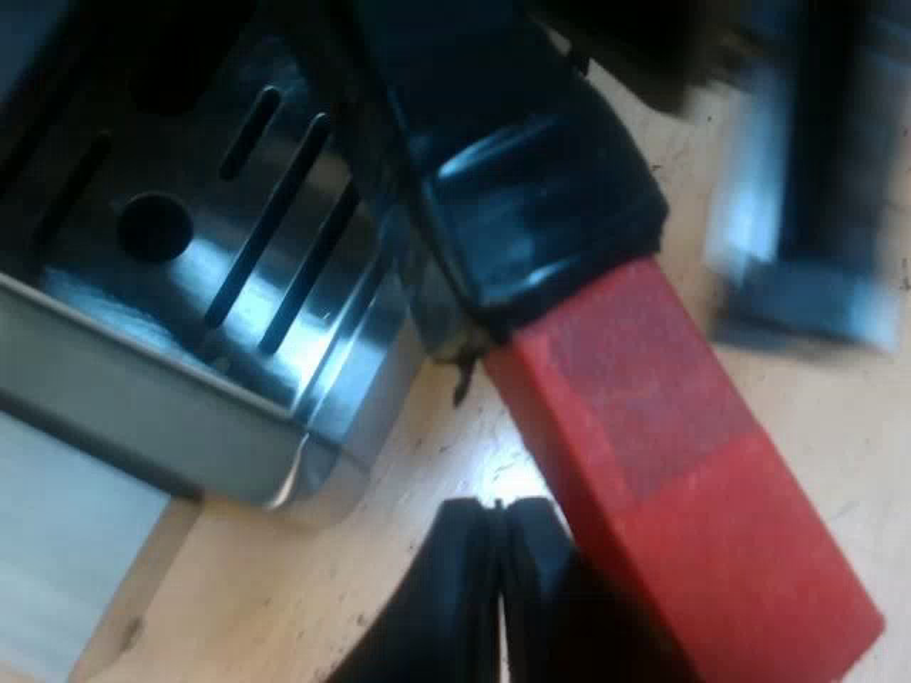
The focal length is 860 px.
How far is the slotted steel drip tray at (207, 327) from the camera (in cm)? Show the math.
Real span: about 12.8 cm
Edges: (80, 53), (263, 504)
Span in the image = sqrt((263 - 80)^2 + (504 - 53)^2) = 487 px
Distance = focal length * real span / span in the image = 860 * 12.8 / 487 = 22.6 cm
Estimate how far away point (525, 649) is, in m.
0.086
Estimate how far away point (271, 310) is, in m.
0.225
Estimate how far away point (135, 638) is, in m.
0.256
